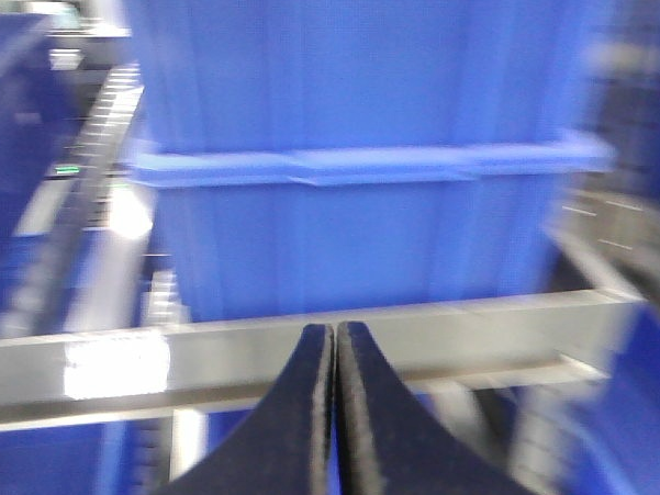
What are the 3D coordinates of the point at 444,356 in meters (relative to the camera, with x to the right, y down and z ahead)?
(0.107, 0.101, 0.512)

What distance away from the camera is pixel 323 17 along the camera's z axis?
13.78 inches

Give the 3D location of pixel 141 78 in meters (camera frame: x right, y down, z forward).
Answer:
(-0.127, -0.114, 0.364)

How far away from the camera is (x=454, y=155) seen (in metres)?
0.410

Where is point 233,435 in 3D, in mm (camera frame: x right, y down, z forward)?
(-13, 26, 76)

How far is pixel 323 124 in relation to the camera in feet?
1.284

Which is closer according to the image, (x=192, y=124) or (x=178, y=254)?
(x=192, y=124)

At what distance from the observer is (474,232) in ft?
1.471

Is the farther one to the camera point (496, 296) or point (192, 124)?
point (496, 296)

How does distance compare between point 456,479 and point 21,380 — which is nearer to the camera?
point 456,479

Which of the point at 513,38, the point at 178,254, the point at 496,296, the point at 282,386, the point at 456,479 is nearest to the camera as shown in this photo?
the point at 456,479

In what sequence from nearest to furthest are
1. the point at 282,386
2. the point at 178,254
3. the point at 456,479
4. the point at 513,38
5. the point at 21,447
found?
the point at 456,479 < the point at 282,386 < the point at 513,38 < the point at 178,254 < the point at 21,447

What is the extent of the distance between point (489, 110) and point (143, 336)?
0.336 metres

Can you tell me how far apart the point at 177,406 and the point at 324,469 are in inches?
18.55

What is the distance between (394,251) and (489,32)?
7.20 inches

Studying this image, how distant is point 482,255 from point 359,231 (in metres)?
0.113

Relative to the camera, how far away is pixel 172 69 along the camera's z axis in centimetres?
36.2

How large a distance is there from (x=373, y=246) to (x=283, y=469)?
386 millimetres

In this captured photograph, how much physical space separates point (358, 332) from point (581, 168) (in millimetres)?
378

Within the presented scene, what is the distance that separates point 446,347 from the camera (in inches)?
19.93

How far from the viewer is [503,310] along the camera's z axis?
1.624ft

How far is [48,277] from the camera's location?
0.494m

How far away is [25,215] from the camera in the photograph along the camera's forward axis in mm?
603
